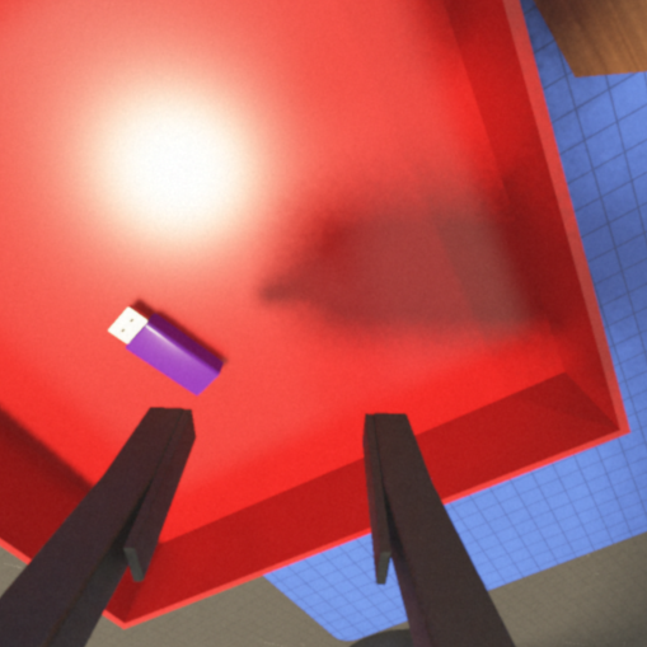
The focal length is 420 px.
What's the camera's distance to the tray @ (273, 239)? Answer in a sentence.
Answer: The image puts the tray @ (273, 239) at a depth of 0.162 metres.
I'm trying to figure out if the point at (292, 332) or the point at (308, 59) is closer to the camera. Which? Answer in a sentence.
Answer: Of the point at (308, 59) and the point at (292, 332), the one nearer the lens is the point at (308, 59).
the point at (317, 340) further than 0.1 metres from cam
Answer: yes
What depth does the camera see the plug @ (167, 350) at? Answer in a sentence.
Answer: The camera sees the plug @ (167, 350) at a depth of 0.171 metres.
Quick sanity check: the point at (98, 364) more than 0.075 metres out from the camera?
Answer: yes
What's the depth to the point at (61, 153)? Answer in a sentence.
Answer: The depth of the point at (61, 153) is 0.145 metres.
